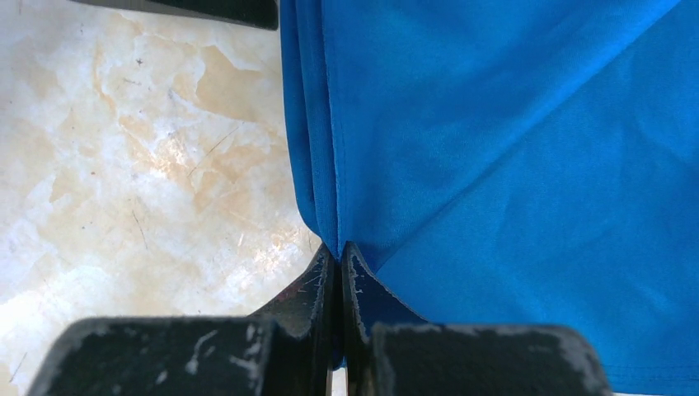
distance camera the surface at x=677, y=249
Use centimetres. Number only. 15.9
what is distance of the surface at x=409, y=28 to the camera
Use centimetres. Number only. 15.6
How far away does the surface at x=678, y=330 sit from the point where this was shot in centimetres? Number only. 16.1
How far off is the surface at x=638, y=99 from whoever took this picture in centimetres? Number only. 15.4
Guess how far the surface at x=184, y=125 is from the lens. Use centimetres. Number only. 17.5
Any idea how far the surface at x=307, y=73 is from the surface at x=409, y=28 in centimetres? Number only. 4.9
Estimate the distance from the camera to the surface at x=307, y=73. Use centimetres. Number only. 15.7
